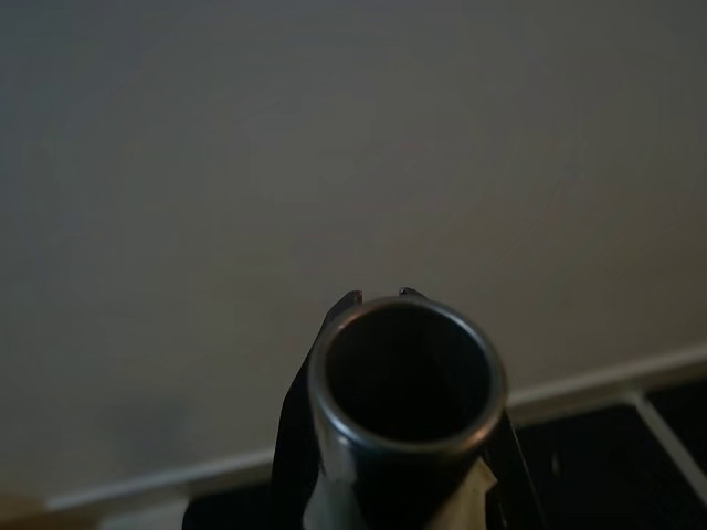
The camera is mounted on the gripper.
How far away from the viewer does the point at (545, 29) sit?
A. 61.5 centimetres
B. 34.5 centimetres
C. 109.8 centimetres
B.
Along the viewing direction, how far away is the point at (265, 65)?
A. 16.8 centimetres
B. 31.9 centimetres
B.
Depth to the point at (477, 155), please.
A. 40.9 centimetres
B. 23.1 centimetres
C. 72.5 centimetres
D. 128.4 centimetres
A.
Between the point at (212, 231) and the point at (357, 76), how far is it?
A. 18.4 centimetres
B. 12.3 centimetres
A.
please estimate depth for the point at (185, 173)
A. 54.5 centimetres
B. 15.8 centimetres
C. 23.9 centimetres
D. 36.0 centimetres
D.
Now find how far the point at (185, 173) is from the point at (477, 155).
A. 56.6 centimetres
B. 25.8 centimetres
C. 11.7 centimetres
B.
